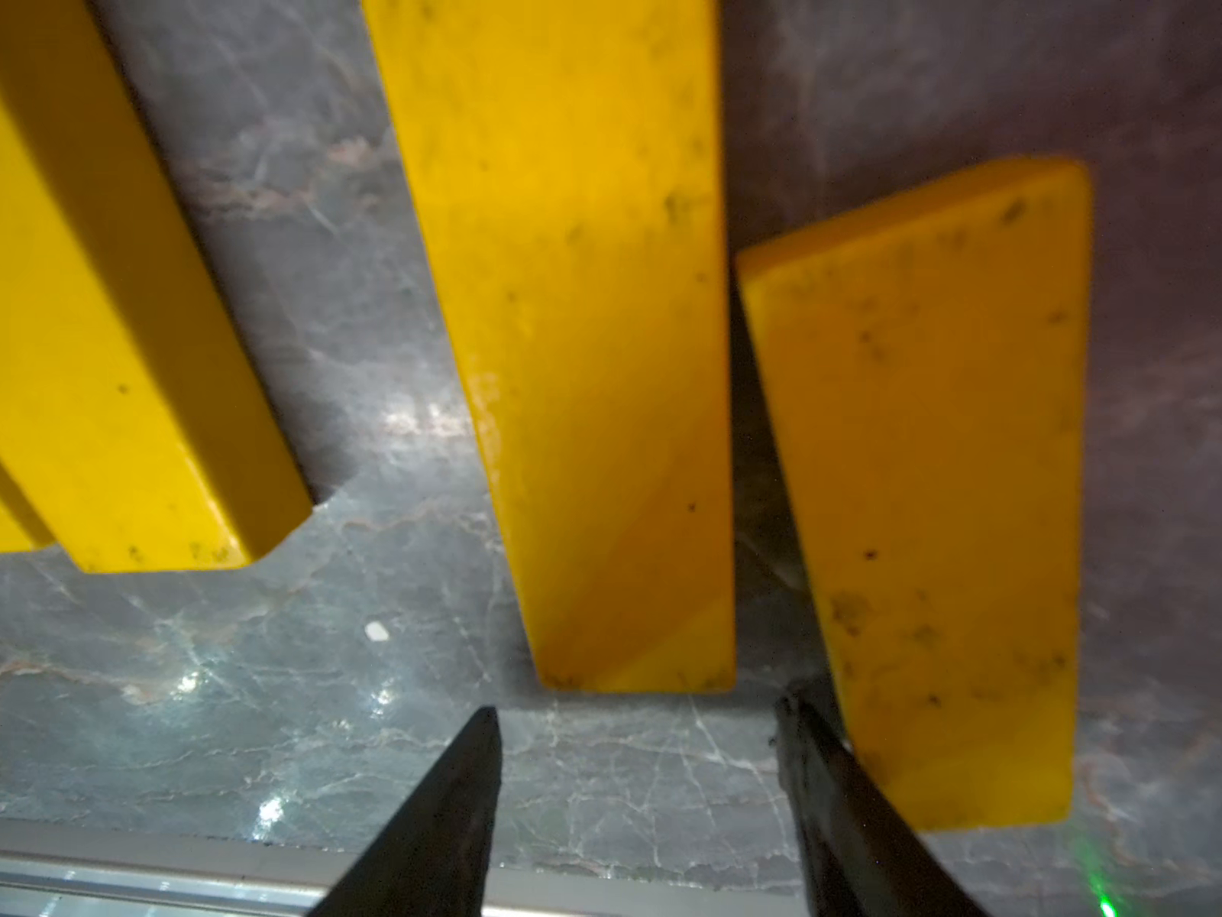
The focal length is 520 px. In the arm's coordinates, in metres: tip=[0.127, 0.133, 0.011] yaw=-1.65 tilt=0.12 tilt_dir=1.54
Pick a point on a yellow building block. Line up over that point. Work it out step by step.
Yellow building block: pixel (73, 332)
Going straight down, the gripper lands at: (644, 715)
Gap right in the picture ≈ -0.066 m
Gap up in the picture ≈ 0.072 m
Picture right, in the arm's axes = (cos(yaw), sin(yaw)) = (cos(-1.65), sin(-1.65)) = (-0.079, -0.997)
Picture up, in the arm's axes = (-sin(yaw), cos(yaw)) = (0.997, -0.079)
Move = gap right × picture right + gap up × picture up = -0.066 × (-0.079, -0.997) + 0.072 × (0.997, -0.079) = (0.077, 0.060) m
Goal = tip + move = (0.127, 0.133) + (0.077, 0.060) = (0.204, 0.193) m
Distance to move = √(0.077² + 0.060²) = 0.098 m
Already lined up (within 0.02 m)? 0.098 ≥ 0.02, so no
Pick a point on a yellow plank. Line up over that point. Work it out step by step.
Yellow plank: pixel (551, 103)
Going straight down, the gripper lands at: (644, 715)
Gap right in the picture ≈ -0.008 m
Gap up in the picture ≈ 0.094 m
Picture right, in the arm's axes = (cos(yaw), sin(yaw)) = (cos(-1.65), sin(-1.65)) = (-0.079, -0.997)
Picture up, in the arm's axes = (-sin(yaw), cos(yaw)) = (0.997, -0.079)
Move = gap right × picture right + gap up × picture up = -0.008 × (-0.079, -0.997) + 0.094 × (0.997, -0.079) = (0.094, 0.001) m
Goal = tip + move = (0.127, 0.133) + (0.094, 0.001) = (0.221, 0.134) m
Distance to move = √(0.094² + 0.001²) = 0.094 m
Already lined up (within 0.02 m)? 0.094 ≥ 0.02, so no
